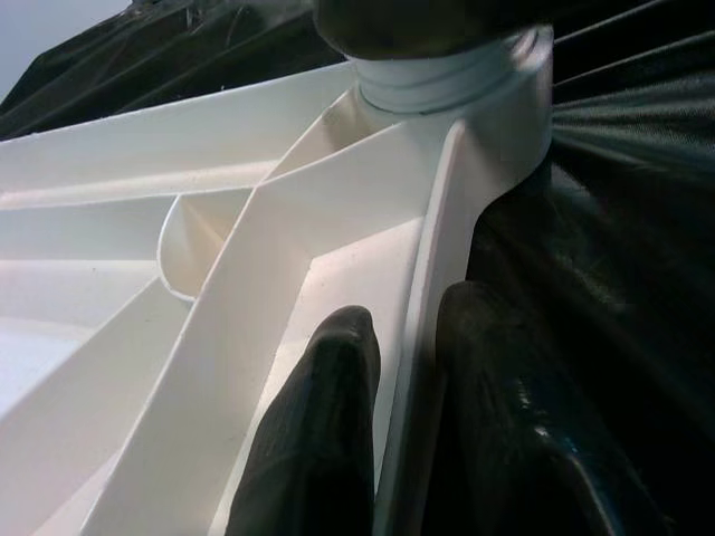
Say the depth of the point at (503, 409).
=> 0.062 meters.
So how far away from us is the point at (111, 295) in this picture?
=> 0.200 meters.
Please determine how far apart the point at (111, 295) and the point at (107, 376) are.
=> 0.065 meters.
